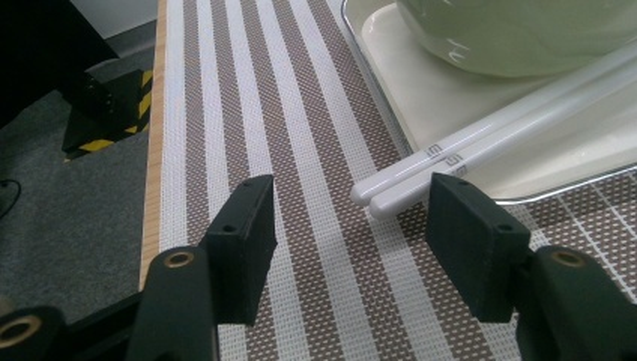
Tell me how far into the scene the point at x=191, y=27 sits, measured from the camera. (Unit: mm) 237
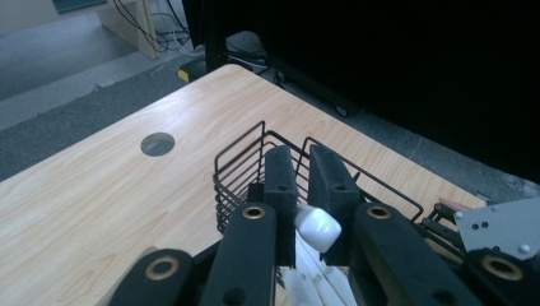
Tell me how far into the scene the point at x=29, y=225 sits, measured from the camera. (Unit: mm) 322
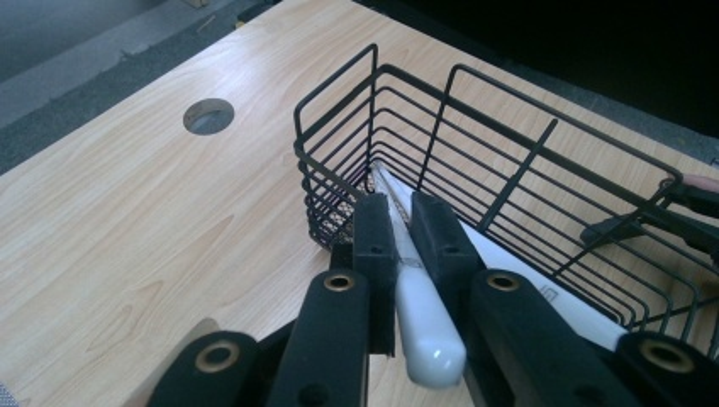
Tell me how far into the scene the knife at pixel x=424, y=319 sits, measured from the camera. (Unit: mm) 69
